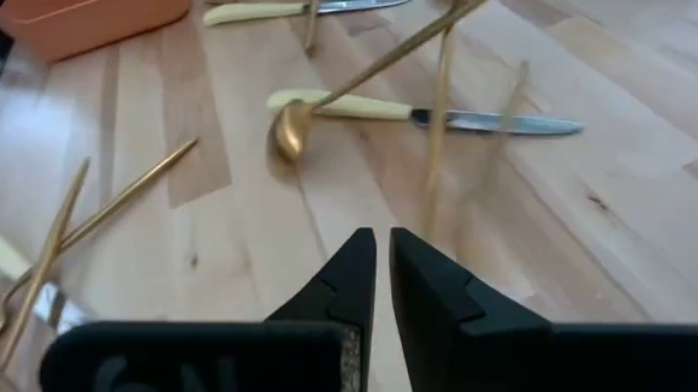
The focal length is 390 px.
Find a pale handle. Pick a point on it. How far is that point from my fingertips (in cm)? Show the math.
Where the fingertips would meet: at (385, 242), depth ~ 10.9 cm
Pale handle: at (232, 12), depth ~ 41.0 cm
Forward = object depth - fingertip depth = 41.0 - 10.9 = 30.1 cm
Right of the fingertips ~ -13.2 cm
Down from the fingertips ~ -19.1 cm
Straight-line distance = sqrt(forward**2 + right**2 + down**2) = sqrt(30.1**2 + (-13.2)**2 + (-19.1)**2) = 38.0 cm
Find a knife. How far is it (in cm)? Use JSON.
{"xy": [358, 107], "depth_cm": 28.2}
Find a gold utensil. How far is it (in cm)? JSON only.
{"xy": [49, 251], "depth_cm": 24.9}
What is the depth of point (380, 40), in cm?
34.2
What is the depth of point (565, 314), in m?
0.180
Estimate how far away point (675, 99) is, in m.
0.242
